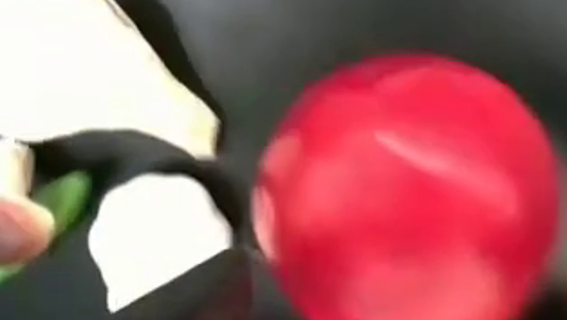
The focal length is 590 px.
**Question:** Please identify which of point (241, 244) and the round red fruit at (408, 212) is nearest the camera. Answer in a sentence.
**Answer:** The round red fruit at (408, 212) is closer to the camera.

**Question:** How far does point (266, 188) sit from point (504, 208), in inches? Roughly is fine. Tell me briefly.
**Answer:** Straight line: 2 inches.

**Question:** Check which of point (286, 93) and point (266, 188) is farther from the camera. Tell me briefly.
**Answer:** Probably point (286, 93).

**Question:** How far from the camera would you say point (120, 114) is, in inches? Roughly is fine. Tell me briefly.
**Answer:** Looks like 6 inches.

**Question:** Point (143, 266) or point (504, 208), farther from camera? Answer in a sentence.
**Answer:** Point (143, 266) is more distant.

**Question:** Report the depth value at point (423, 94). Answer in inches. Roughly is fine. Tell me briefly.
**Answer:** Around 4 inches.

